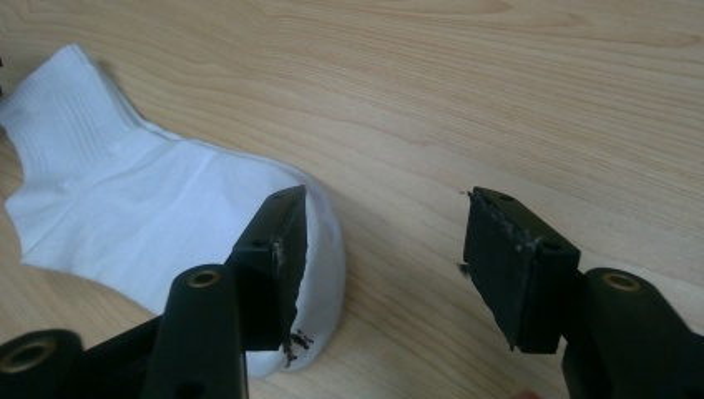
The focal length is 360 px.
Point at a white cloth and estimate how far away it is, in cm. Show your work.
Pixel: (133, 205)
Opposite edges: (123, 293), (207, 144)
Span in the image = √((207 - 123)² + (293 - 144)²) = 171 px
Actual span ≈ 8.7 cm
Distance from the camera = focal length · actual span / span in the image = 360 · 8.7 / 171 = 18.3 cm
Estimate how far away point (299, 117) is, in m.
0.196
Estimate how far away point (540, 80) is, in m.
0.172
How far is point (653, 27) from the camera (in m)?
0.169
